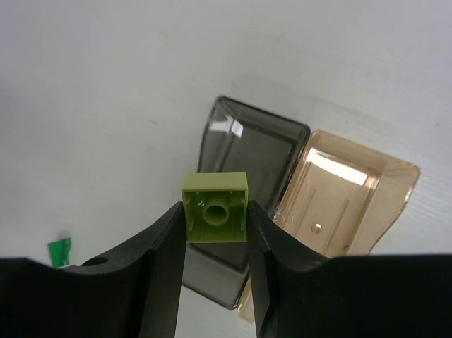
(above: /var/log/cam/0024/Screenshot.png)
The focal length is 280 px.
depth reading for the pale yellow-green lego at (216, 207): 143 millimeters
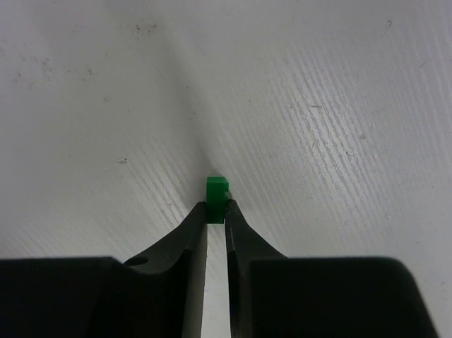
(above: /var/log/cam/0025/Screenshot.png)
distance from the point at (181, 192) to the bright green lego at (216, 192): 21 millimeters
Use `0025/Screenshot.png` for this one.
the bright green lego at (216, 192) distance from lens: 142 millimeters
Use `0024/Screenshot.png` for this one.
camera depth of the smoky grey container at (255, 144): 281 millimeters
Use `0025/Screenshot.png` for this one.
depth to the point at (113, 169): 145 millimeters
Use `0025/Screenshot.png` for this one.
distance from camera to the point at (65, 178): 148 millimeters
